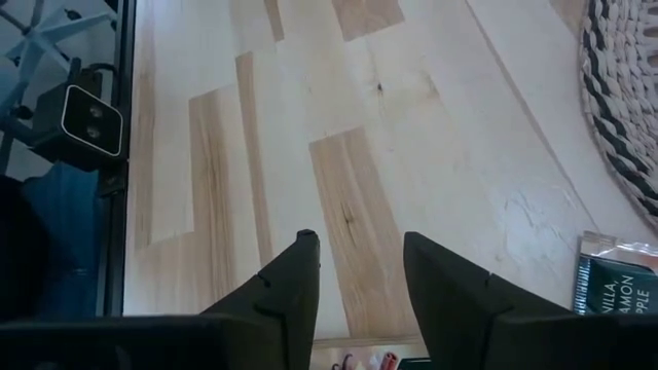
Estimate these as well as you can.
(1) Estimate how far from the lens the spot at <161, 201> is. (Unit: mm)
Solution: 235 millimeters
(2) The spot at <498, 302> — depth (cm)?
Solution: 6.2 centimeters
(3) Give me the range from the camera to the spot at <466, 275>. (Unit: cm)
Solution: 7.3 centimeters
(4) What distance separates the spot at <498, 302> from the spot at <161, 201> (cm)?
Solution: 22.9 centimeters
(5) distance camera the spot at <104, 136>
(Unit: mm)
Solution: 238 millimeters
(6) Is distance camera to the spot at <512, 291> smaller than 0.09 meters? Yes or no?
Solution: Yes
